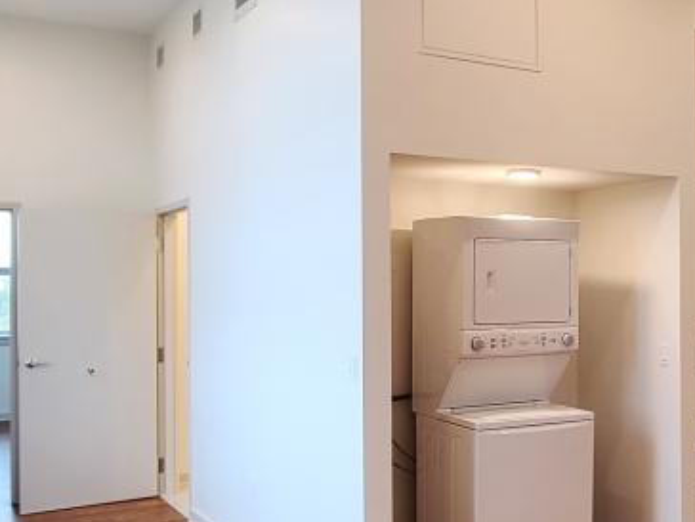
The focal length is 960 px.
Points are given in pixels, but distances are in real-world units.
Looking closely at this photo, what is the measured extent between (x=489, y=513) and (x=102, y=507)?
3.67 m

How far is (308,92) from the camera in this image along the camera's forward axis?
4.40 metres

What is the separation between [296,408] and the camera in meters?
4.53

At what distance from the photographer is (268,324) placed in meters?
4.91

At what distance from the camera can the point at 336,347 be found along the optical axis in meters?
4.05

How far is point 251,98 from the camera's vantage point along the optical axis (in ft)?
16.8

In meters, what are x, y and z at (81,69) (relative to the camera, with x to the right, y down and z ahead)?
(-1.72, -1.26, 7.18)

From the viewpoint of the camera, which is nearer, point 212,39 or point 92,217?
point 212,39

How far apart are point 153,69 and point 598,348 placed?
390cm

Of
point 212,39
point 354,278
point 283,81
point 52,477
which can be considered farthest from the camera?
point 52,477

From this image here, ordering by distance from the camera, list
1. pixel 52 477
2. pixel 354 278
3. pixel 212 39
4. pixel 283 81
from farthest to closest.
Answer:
pixel 52 477 > pixel 212 39 > pixel 283 81 > pixel 354 278

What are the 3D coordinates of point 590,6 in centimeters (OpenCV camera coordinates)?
(114, -117, 439)

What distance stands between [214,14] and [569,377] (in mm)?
2849

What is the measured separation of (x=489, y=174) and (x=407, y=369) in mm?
1077

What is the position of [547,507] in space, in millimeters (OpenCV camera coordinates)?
(907, 1120, 4178)

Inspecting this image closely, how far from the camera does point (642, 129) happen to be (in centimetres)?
450

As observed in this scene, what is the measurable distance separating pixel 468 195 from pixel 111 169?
3.10 metres

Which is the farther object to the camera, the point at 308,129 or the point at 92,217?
the point at 92,217

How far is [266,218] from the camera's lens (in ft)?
16.0

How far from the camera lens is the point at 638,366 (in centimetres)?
473

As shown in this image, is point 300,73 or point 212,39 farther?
point 212,39

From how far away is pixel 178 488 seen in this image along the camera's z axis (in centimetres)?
713

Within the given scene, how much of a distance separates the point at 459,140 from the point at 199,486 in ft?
10.2
